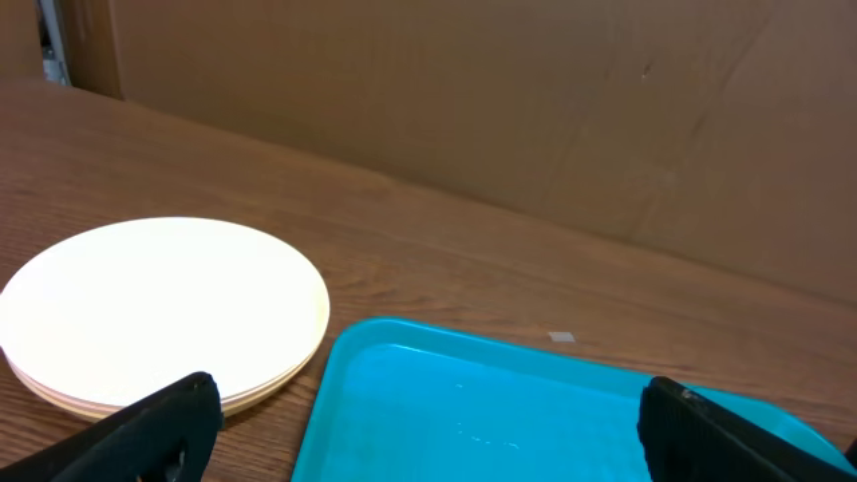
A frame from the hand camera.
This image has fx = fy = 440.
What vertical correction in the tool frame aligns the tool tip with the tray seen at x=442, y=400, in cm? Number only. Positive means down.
+15.9

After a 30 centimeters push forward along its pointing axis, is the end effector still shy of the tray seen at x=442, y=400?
no

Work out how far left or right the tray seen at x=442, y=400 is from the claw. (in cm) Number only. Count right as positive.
+0.9

